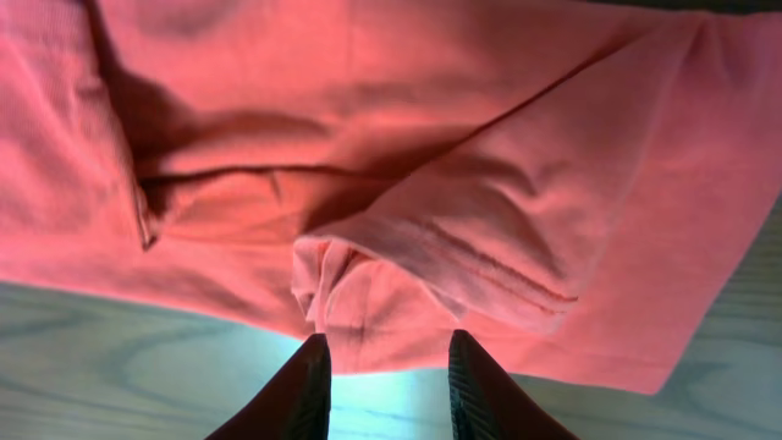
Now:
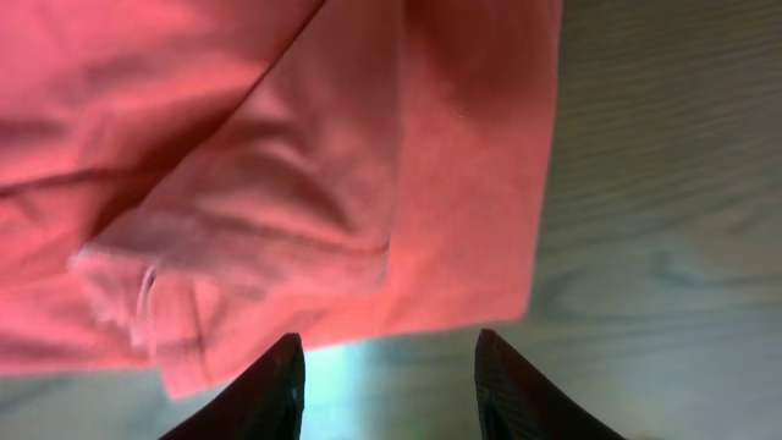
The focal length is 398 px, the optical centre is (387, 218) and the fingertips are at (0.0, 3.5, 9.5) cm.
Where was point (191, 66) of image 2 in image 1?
[446, 101]
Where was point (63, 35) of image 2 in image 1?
[352, 59]
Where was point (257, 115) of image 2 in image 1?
[487, 153]
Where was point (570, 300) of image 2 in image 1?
[703, 391]
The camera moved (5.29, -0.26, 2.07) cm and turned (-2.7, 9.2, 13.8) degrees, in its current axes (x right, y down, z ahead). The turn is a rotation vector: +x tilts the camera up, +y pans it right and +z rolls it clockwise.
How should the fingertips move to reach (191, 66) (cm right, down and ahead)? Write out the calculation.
Same point in image 1: (446, 101)
Lens distortion: small
Without the rotation = (446, 101) rotated by (2.7, -9.2, -13.8) degrees = (351, 78)
Shift in x = 351 - 191 = 160 px
Pixels from centre = 351 - 387 = -36 px
Depth = (focal length * move right - pixels from centre * move ahead) / shift = (398 * 5.29 - (-36) * 2.07) / 160 = (2105.42 - (-74.52)) / 160 = 2179.94 / 160 = 13.6 cm
Right of the camera = (x - centre x) * depth / focal length = (191 - 387) * 13.6 / 398 = -6.7 cm
Down from the camera = (y - centre y) * depth / focal length = (66 - 218) * 13.6 / 398 = -5.2 cm
Offset = (right, down, depth) - fingertips = (-6.7, -5.2, 13.6) - (0.0, 3.5, 9.5) = (-6.7, -8.7, 4.1) cm
Would closing now pinch that exact spot? no
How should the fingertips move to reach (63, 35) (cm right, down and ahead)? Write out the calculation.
Same point in image 1: (352, 59)
Lens distortion: small
Without the rotation = (352, 59) rotated by (2.7, -9.2, -13.8) degrees = (243, 52)
Shift in x = 243 - 63 = 180 px
Pixels from centre = 243 - 387 = -144 px
Depth = (focal length * move right - pixels from centre * move ahead) / shift = (398 * 5.29 - (-144) * 2.07) / 180 = (2105.42 - (-298.08)) / 180 = 2403.5 / 180 = 13.4 cm
Right of the camera: about -11.1 cm
Down from the camera: about -6.2 cm
Offset = (right, down, depth) - fingertips = (-11.1, -6.2, 13.4) - (0.0, 3.5, 9.5) = (-11.1, -9.7, 3.9) cm
Would closing now pinch that exact spot? no
